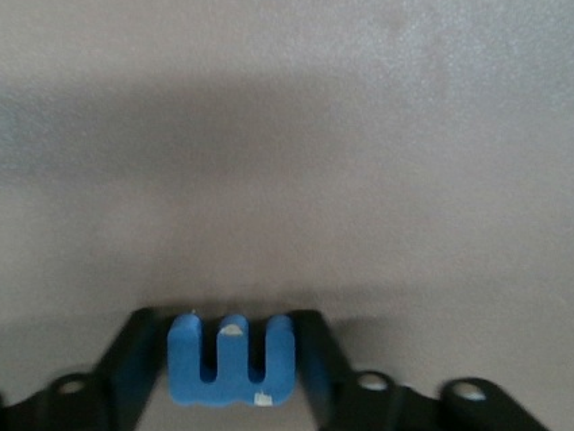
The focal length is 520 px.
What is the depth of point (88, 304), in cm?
15.6
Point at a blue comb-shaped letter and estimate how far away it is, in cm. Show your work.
Location: (195, 384)
Edges: (231, 316), (231, 403)
Size in the image = 403 - 316 = 87 px
Physical size ≈ 2.4 cm
Depth = focal length · physical size / size in the image = 520 · 2.4 / 87 = 14.3 cm
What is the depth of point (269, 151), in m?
0.150
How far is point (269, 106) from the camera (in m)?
0.148
